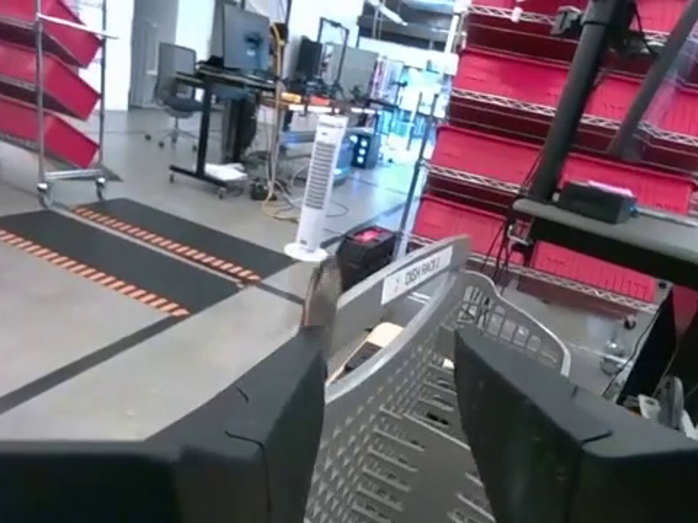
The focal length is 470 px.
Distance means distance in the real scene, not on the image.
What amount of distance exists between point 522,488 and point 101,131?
12.526ft

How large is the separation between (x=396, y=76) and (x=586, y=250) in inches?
155.47

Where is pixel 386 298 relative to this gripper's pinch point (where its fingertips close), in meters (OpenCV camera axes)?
(0.005, -0.004, 0.092)

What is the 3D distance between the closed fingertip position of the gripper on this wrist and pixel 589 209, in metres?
0.864

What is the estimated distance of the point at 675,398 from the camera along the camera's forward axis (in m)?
0.484

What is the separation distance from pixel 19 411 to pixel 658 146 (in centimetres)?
240.2

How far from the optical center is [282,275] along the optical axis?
8.773ft

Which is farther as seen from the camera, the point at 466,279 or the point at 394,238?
the point at 394,238

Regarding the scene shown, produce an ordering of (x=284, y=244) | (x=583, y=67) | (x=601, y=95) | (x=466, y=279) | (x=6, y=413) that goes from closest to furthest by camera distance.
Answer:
1. (x=466, y=279)
2. (x=583, y=67)
3. (x=6, y=413)
4. (x=601, y=95)
5. (x=284, y=244)

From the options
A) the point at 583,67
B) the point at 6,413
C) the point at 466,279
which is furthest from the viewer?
the point at 6,413

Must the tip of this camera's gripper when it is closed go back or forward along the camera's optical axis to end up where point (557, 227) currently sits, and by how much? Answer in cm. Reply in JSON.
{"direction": "forward", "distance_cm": 73.8}

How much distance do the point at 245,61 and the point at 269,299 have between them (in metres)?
2.158

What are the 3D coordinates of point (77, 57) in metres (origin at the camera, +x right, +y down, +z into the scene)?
(-1.602, -1.208, 2.784)

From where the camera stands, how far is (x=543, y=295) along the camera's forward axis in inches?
86.22

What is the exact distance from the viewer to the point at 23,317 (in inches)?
72.01

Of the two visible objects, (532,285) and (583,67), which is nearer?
(583,67)

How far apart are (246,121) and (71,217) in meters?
1.728

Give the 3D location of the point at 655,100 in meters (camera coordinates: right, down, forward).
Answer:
(0.482, -0.253, 0.732)

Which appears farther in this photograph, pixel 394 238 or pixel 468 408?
pixel 394 238

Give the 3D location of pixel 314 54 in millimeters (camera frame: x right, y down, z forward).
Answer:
(-297, -1813, 4129)

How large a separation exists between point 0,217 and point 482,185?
2.586m

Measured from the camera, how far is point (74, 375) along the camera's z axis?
158.9 cm

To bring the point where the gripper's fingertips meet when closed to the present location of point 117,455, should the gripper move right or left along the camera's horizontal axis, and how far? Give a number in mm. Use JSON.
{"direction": "left", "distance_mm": 28}

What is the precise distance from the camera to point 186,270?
8.146ft

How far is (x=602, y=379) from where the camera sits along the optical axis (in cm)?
217.4

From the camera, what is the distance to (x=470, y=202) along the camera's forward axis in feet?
6.929

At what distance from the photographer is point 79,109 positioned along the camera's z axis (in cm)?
292.3
